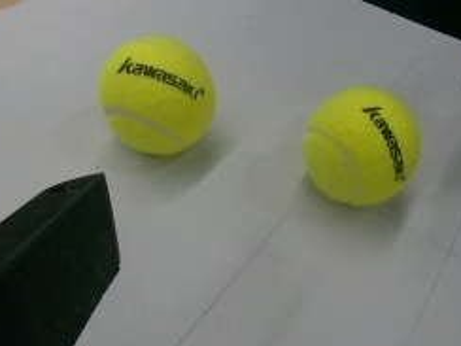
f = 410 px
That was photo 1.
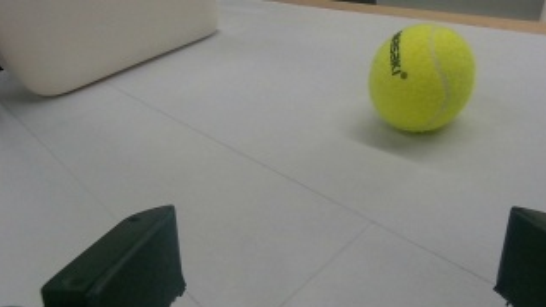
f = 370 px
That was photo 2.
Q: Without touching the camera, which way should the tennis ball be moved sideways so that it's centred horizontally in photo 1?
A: right
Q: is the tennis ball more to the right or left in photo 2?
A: right
